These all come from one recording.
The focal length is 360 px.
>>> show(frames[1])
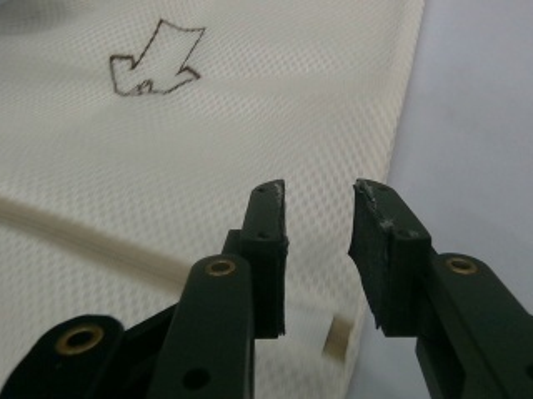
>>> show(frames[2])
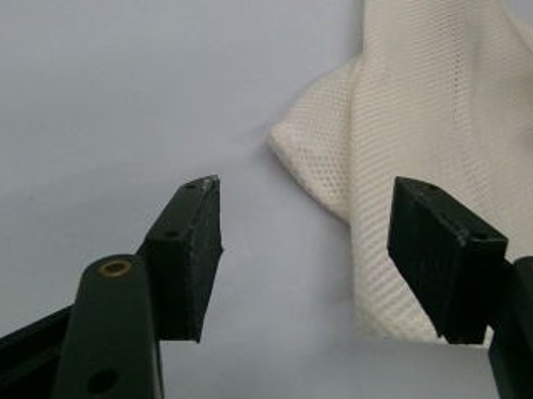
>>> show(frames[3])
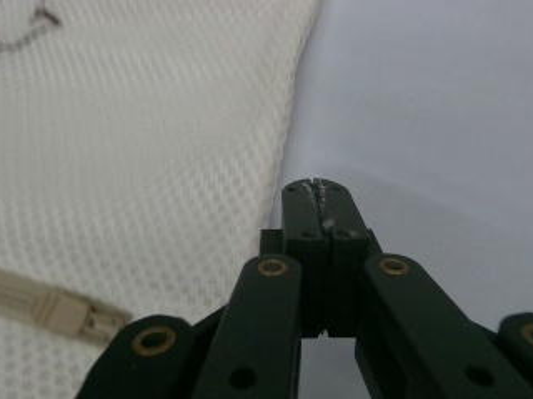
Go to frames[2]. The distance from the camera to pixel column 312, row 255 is 7.5 inches.
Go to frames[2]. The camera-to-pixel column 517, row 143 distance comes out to 11.2 inches.
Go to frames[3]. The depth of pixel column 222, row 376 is 1.9 inches.
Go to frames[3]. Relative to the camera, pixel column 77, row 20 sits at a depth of 8.3 inches.
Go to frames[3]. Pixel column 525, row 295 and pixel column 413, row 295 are 4.2 inches apart.
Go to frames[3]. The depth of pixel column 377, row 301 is 2.5 inches.
